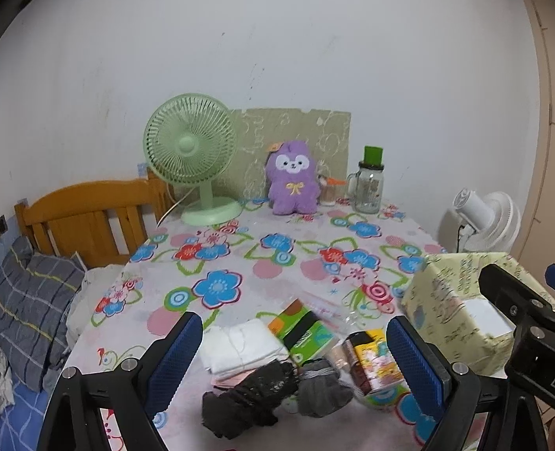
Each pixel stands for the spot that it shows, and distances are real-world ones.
[request] What is the Euclidean distance between point (401, 186) and point (280, 48)?
[reply] 23.8 inches.
[request] How far away from the viewer does point (264, 289) sit?
[reply] 14.5 inches.
[request] Which object, point (336, 325) or point (280, 48), has more distance to the camera?
[reply] Point (280, 48).
[request] depth of point (401, 186)
[reply] 30.0 inches.
[request] Distance of point (280, 401) from the lens?
[reply] 7.4 inches.
[request] which is nearer, point (421, 250) or point (356, 55)
[reply] Point (421, 250).
